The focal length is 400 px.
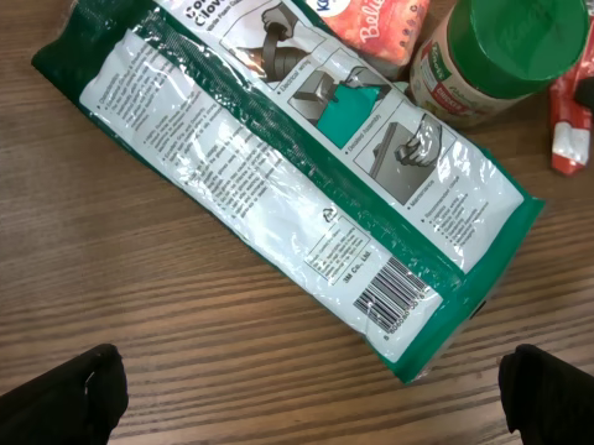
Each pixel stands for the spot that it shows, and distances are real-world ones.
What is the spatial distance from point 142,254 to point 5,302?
82 mm

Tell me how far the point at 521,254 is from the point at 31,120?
0.330m

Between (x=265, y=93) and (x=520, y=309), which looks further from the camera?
(x=520, y=309)

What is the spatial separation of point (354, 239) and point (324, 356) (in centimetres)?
8.4

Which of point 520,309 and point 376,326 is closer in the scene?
point 376,326

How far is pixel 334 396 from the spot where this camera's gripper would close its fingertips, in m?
0.179

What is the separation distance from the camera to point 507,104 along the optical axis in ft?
0.730

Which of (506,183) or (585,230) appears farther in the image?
(585,230)

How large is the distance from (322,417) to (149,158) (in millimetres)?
189

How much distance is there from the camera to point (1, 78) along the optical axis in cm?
25.1

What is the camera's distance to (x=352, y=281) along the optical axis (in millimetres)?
227

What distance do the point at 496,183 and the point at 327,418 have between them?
18.0 cm

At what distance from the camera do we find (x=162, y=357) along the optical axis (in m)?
0.248

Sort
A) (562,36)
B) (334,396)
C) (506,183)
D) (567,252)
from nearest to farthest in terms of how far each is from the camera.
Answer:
(562,36), (506,183), (334,396), (567,252)

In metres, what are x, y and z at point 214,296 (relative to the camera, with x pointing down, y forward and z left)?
(0.046, 0.253, 0.051)

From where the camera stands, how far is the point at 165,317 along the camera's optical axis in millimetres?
250

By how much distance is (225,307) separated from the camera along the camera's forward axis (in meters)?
0.253

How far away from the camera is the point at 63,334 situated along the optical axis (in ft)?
0.802

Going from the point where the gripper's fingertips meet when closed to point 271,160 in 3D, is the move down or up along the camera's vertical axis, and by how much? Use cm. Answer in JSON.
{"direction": "up", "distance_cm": 6.8}

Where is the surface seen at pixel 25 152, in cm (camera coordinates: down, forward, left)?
(-4.2, 24.9, 16.3)

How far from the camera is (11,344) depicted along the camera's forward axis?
242 millimetres

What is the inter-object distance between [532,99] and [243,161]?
0.709 feet

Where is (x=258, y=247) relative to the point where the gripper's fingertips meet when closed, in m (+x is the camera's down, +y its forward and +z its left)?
(-0.020, 0.132, 0.026)

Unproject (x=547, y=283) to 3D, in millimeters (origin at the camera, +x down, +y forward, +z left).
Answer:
(43, 273, -177)

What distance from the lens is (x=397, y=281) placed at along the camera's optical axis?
228 mm

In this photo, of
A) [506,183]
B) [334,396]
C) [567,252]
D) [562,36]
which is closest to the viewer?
[562,36]

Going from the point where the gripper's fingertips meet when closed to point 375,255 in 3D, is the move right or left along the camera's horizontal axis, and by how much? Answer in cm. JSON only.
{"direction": "right", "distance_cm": 4.0}
